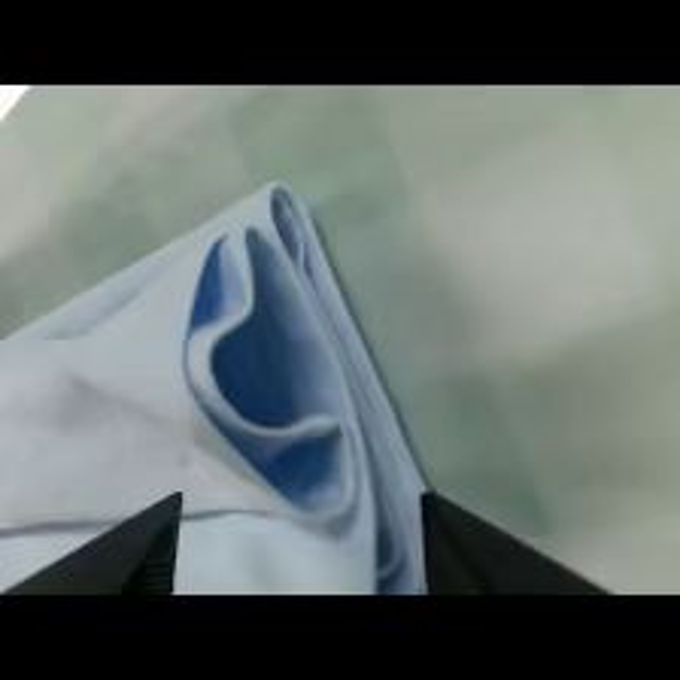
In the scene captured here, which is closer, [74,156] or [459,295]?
[459,295]

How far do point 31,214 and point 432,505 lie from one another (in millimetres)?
163

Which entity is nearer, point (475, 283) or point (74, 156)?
point (475, 283)

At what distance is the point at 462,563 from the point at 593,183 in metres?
0.087

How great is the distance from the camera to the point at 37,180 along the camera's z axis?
9.08 inches

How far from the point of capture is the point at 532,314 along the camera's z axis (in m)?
0.150

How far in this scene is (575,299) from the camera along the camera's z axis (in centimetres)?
14.4

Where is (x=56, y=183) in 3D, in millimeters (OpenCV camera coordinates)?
(-78, -63, 226)

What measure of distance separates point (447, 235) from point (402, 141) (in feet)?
0.077

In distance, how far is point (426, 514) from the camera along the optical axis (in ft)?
0.609

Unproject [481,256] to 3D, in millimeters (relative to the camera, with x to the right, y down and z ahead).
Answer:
(41, -27, 153)

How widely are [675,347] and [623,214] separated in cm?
2.8

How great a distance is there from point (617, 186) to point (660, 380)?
0.129ft

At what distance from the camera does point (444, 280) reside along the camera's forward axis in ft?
0.523

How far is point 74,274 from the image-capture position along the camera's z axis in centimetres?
23.3

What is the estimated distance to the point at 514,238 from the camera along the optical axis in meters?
0.148

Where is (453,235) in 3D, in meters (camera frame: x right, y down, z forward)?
(0.035, -0.032, 0.155)

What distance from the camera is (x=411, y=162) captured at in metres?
0.156

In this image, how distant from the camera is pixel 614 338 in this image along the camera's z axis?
142 millimetres
